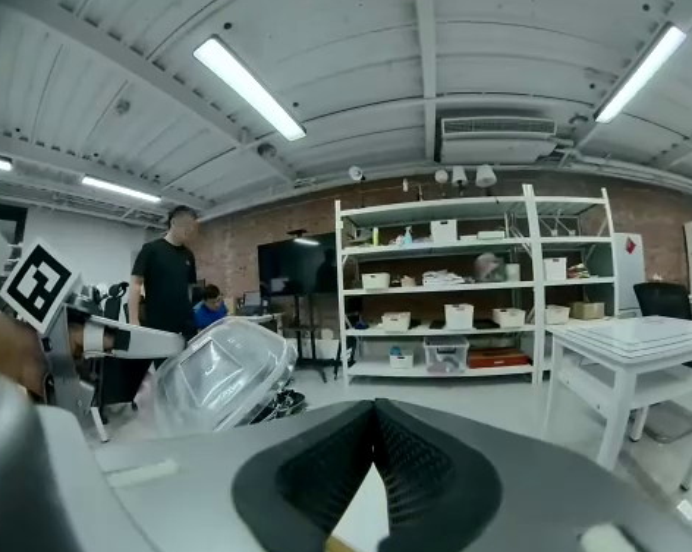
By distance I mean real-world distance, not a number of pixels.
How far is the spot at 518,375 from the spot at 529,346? Estimated: 44.5 centimetres.
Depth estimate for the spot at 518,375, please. The camera is 185.8 centimetres from the spot at 518,375.
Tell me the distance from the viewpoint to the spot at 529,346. Somewhere near 203.8 centimetres.
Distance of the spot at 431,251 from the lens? Maybe 238.7 centimetres.
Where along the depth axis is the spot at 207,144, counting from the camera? 247.7 centimetres, roughly.
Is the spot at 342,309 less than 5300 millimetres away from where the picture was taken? Yes.
